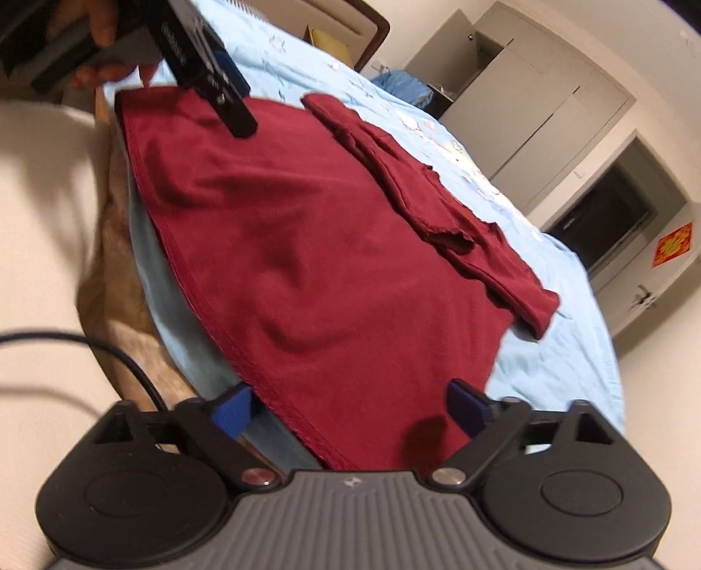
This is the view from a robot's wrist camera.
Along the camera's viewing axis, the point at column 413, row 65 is 251.2 centimetres out.
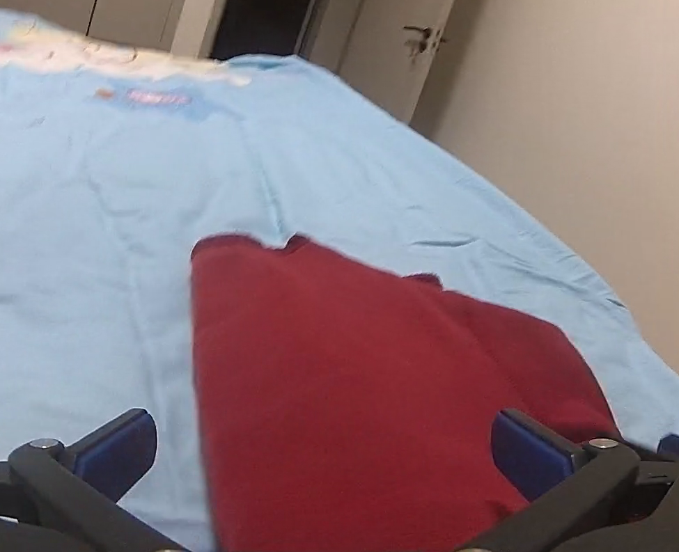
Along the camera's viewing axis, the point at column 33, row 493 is 7.2 centimetres out.
